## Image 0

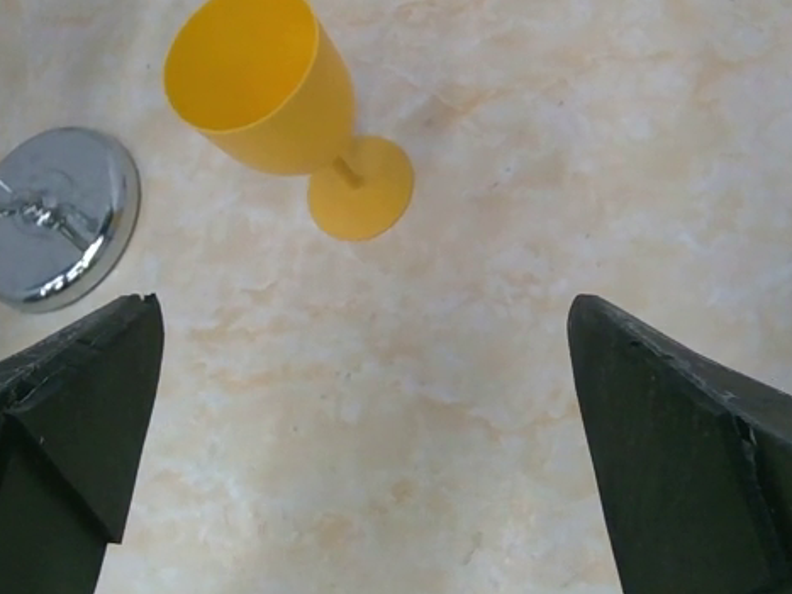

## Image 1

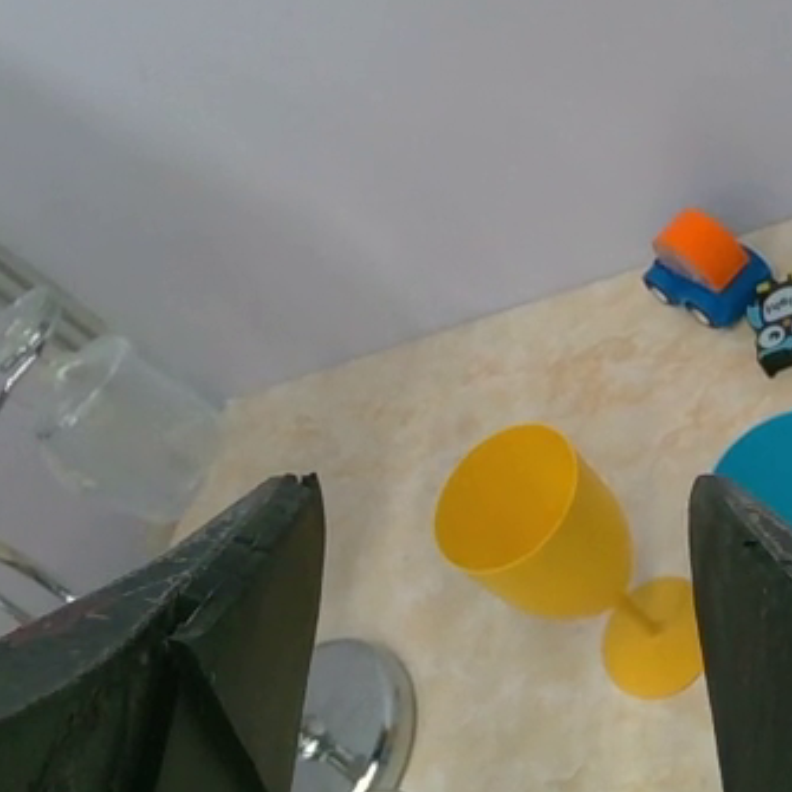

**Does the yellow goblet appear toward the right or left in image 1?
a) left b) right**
b)

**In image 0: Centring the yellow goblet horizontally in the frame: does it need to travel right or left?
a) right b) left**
a)

